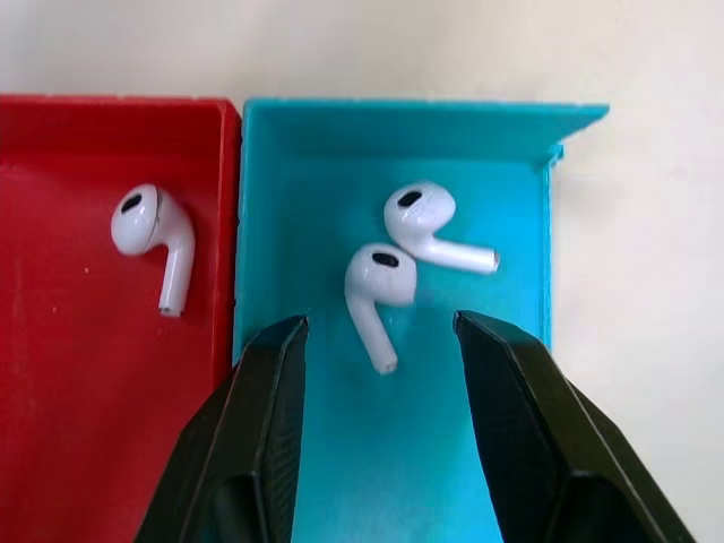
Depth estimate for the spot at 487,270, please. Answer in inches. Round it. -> It's roughly 5 inches from the lens.
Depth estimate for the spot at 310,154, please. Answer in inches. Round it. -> It's roughly 5 inches from the lens.
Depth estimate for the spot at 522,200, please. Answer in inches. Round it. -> It's roughly 5 inches from the lens.
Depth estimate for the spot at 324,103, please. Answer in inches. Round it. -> It's roughly 4 inches from the lens.
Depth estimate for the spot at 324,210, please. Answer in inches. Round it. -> It's roughly 5 inches from the lens.
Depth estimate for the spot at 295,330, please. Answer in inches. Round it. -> It's roughly 3 inches from the lens.
